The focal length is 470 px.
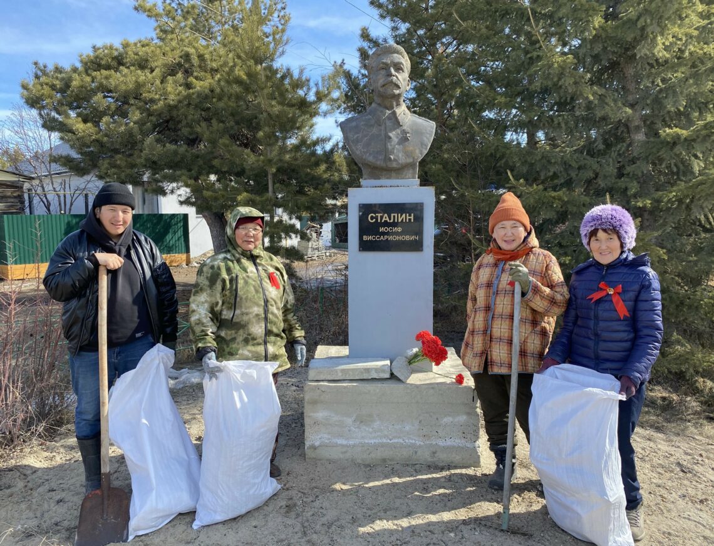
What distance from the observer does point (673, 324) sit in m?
4.86

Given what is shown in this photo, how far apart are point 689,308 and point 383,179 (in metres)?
3.23

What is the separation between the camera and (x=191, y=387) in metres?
4.93

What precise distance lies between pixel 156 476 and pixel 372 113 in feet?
9.14

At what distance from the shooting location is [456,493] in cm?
278

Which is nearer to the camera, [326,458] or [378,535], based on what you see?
[378,535]

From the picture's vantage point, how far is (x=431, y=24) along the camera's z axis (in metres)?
6.96

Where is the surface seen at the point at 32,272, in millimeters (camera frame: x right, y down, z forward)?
(-7951, -23, 11609)

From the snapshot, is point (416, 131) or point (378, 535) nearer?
point (378, 535)

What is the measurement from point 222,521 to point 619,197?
15.5 feet

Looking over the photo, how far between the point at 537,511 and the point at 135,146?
9.25 m

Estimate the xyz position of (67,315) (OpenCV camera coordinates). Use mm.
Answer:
(-1484, 220, 2430)

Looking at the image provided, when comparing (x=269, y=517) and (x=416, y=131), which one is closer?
(x=269, y=517)

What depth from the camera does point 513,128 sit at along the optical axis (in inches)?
223

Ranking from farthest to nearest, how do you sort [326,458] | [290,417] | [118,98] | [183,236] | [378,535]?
[183,236], [118,98], [290,417], [326,458], [378,535]

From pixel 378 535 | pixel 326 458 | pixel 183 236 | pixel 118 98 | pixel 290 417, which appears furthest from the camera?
pixel 183 236

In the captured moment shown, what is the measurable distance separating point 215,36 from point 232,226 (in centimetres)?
979

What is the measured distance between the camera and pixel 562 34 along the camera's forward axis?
15.8 ft

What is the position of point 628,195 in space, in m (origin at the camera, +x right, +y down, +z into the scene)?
(2.81, -0.80, 4.89)

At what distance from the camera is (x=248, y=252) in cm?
278

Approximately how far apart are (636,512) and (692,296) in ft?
9.06

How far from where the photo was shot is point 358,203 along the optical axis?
3355mm

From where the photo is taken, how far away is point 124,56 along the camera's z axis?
9664mm
